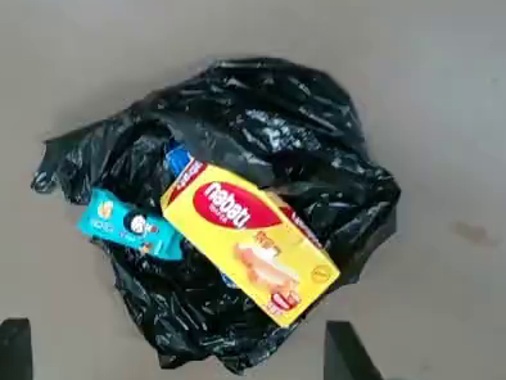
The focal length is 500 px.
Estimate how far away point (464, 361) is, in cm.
68.7
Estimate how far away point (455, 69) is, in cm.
58.4
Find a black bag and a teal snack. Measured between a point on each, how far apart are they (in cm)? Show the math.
Black bag: at (272, 121), depth ≈ 55.1 cm
Teal snack: at (109, 218), depth ≈ 58.3 cm
Difference in the image plane ≈ 21.7 cm
Depth difference = 58.3 − 55.1 = 3.2 cm
Total distance = √(difference in the image plane² + depth difference²) = √(21.7² + 3.2²) = 21.9 cm
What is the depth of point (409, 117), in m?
0.599
